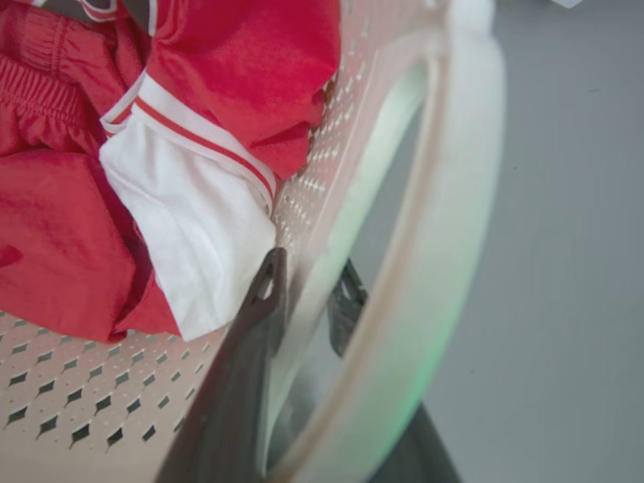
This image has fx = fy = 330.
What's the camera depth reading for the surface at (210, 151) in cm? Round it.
17 cm
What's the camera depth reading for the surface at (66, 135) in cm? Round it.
18 cm
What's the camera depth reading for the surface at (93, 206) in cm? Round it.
17 cm
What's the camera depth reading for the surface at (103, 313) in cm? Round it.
17 cm
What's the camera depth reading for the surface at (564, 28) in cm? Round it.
46 cm
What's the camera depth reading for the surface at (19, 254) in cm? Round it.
17 cm
